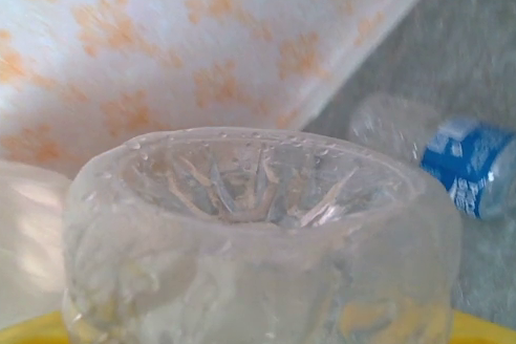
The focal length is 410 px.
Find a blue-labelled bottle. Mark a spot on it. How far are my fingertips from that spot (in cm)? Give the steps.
Where the fingertips would meet: at (258, 313), depth ~ 9.3 cm
Blue-labelled bottle: at (479, 159), depth ~ 26.1 cm
Forward = object depth - fingertip depth = 26.1 - 9.3 = 16.8 cm
Right of the fingertips ~ 14.2 cm
Down from the fingertips ~ -3.5 cm
Distance = sqrt(forward**2 + right**2 + down**2) = sqrt(16.8**2 + 14.2**2 + (-3.5)**2) = 22.3 cm
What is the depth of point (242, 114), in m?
0.468
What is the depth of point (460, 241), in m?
0.313
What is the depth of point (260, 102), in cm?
46.5
